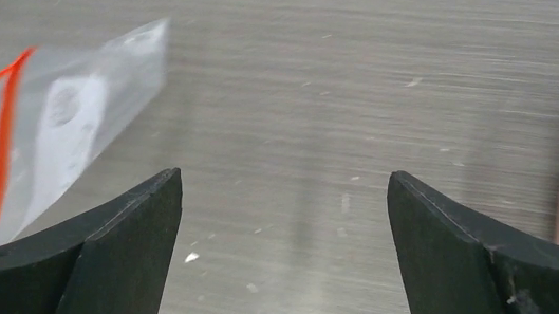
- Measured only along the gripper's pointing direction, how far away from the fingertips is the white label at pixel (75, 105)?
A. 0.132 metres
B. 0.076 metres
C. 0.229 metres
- C. 0.229 metres
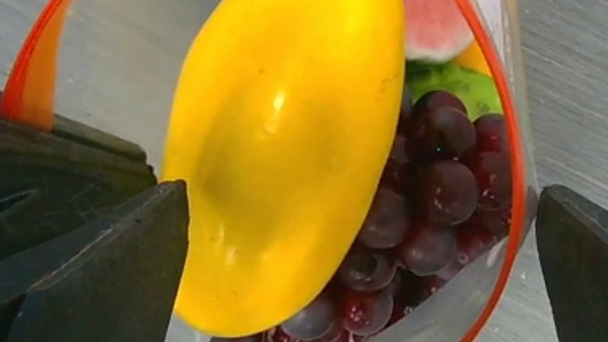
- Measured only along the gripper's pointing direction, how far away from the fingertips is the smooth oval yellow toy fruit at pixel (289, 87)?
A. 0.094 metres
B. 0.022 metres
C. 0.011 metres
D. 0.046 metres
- B. 0.022 metres
